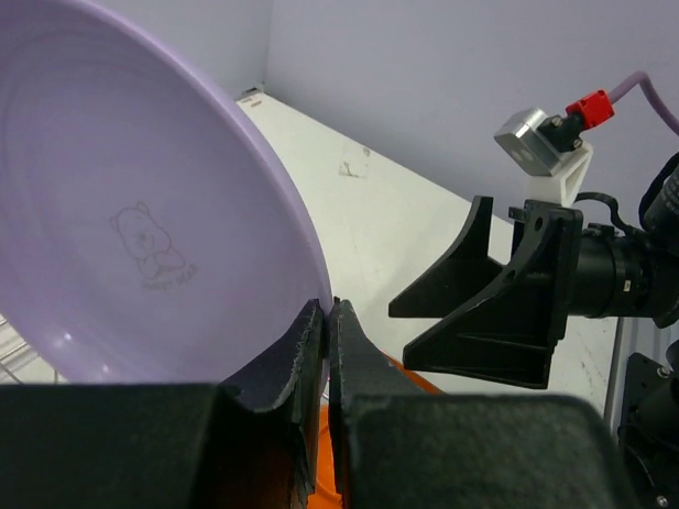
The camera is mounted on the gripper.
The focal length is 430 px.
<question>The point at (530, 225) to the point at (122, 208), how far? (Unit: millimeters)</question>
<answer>211 millimeters</answer>
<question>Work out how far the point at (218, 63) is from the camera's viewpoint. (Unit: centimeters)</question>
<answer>73.7 centimeters</answer>
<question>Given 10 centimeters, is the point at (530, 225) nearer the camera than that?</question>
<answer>No</answer>
